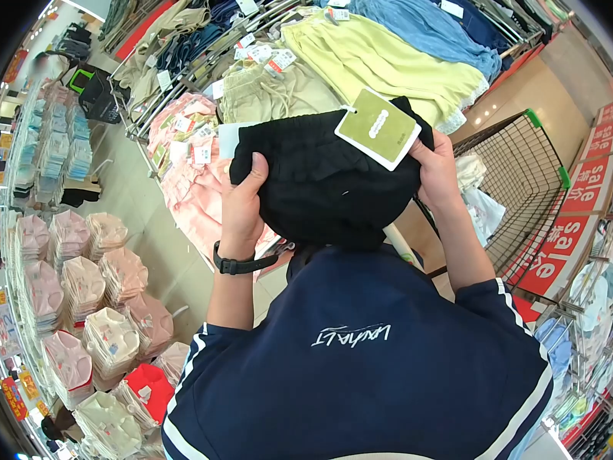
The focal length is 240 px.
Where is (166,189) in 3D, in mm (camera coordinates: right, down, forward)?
(-415, -127, 607)

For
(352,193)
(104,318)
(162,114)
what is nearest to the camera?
(352,193)

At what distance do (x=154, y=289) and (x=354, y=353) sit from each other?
2.283m

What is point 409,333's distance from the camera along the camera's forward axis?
22.8cm

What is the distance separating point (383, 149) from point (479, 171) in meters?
0.844

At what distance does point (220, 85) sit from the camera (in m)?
0.593

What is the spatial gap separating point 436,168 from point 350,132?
10.4cm

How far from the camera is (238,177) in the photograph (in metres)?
0.267

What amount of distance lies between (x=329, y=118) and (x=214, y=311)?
0.319 m

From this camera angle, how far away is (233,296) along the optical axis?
332mm

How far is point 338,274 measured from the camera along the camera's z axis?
0.395 m

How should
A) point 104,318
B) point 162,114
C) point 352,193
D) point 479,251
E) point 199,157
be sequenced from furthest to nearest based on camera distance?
point 104,318
point 162,114
point 199,157
point 479,251
point 352,193

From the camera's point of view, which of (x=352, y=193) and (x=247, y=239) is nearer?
(x=352, y=193)

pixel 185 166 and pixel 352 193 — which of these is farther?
pixel 185 166

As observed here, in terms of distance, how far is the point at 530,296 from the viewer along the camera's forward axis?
1.116 meters

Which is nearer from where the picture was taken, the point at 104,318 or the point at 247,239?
the point at 247,239

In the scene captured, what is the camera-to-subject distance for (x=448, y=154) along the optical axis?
23.2cm

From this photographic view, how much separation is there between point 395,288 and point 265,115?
1.869 ft

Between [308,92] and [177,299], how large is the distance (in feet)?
6.098

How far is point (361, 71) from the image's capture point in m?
0.577

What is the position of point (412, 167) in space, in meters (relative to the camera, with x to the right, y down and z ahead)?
(0.123, -0.075, 0.248)

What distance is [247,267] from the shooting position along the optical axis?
0.314 metres

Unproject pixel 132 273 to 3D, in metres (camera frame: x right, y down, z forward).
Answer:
(-1.243, 0.279, 1.320)
